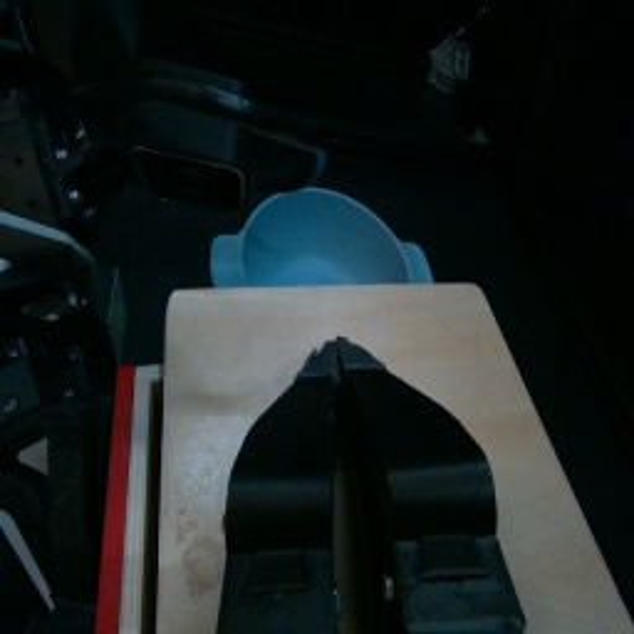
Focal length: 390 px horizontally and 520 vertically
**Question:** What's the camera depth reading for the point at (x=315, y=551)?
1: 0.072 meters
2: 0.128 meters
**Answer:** 1

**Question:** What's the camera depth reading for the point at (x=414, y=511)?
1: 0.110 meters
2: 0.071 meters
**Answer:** 2

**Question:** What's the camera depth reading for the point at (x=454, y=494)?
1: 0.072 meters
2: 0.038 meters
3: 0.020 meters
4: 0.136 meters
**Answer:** 1

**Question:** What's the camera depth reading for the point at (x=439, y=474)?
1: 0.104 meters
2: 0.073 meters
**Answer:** 2

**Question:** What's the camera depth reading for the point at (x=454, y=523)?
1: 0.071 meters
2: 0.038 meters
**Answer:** 1

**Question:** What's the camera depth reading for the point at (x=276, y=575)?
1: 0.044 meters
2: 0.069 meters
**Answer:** 2

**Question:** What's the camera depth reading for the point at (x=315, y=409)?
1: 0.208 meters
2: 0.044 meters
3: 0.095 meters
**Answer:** 3

